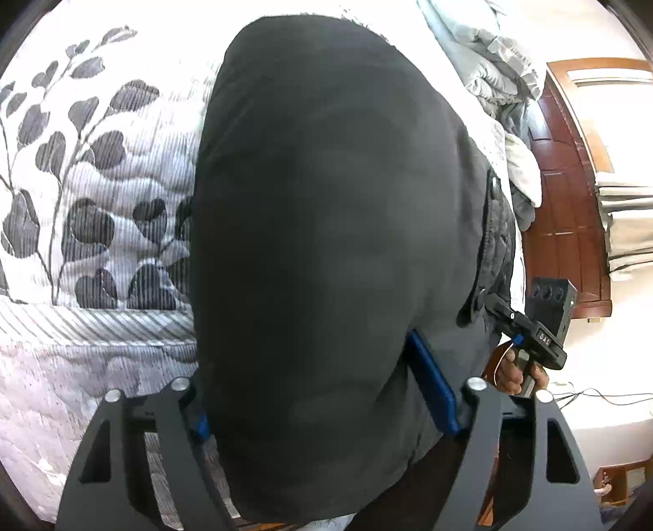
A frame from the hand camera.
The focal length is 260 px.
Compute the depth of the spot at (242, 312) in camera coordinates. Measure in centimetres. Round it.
7cm
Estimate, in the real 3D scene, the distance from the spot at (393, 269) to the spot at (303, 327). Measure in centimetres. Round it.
4cm
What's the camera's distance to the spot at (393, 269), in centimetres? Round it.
8cm
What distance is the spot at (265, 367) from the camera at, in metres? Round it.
0.07m
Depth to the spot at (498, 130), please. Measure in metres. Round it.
0.70m
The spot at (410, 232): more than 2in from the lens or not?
Yes
